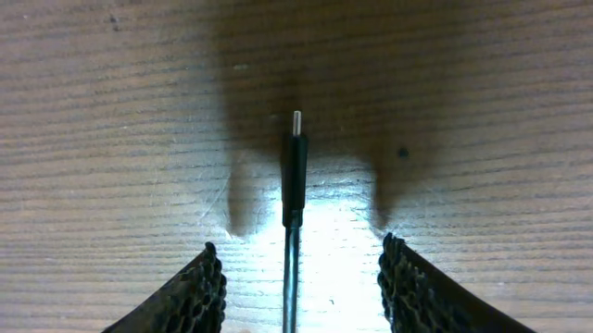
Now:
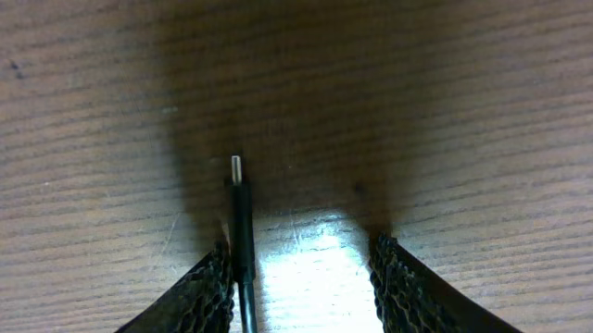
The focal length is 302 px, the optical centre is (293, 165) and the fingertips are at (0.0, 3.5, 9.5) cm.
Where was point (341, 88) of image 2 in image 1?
[398, 57]
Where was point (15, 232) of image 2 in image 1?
[92, 169]
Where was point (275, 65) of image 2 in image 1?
[339, 31]
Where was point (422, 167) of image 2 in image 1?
[463, 138]
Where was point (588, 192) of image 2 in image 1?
out of view
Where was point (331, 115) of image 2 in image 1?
[385, 82]
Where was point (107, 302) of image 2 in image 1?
[161, 241]
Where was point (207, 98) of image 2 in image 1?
[275, 58]
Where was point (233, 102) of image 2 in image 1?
[297, 63]
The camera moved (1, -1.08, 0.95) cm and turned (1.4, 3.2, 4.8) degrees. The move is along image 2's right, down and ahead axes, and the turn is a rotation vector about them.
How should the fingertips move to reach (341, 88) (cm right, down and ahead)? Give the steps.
Match in image 1: (398, 57)
Lens distortion: small
With the camera's turn undone = (398, 57) rotated by (-1.4, -3.2, -4.8) degrees = (370, 59)
Shift in x = 370 − 341 = 29 px
Pixels from centre = 370 − 293 = 77 px
Depth = (focal length × move right − pixels from centre × move ahead) / shift = (302 × 1 − 77 × 0.95) / 29 = (302 − 73.15) / 29 = 228.85 / 29 = 7.9 cm
Right of the camera = (x − centre x) × depth / focal length = (341 − 293) × 7.9 / 302 = 1.3 cm
Down from the camera = (y − centre y) × depth / focal length = (88 − 165) × 7.9 / 302 = -2.0 cm
From the fingertips = (right, down, depth) − fingertips = (1.3, -2.0, 7.9) − (0.0, 3.5, 9.5) = (1.3, -5.5, -1.6) cm
Would the fingertips close on that exact spot? no
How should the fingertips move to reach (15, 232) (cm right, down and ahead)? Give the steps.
Match in image 1: (92, 169)
Lens distortion: small
With the camera's turn undone = (92, 169) rotated by (-1.4, -3.2, -4.8) degrees = (68, 195)
Shift in x = 68 − 15 = 53 px
Pixels from centre = 68 − 293 = -225 px
Depth = (focal length × move right − pixels from centre × move ahead) / shift = (302 × 1 − (-225) × 0.95) / 53 = (302 − (-213.75)) / 53 = 515.75 / 53 = 9.7 cm
Right of the camera = (x − centre x) × depth / focal length = (15 − 293) × 9.7 / 302 = -8.9 cm
Down from the camera = (y − centre y) × depth / focal length = (232 − 165) × 9.7 / 302 = 2.2 cm
From the fingertips = (right, down, depth) − fingertips = (-8.9, 2.2, 9.7) − (0.0, 3.5, 9.5) = (-8.9, -1.3, 0.2) cm
Would the fingertips close on that exact spot? no
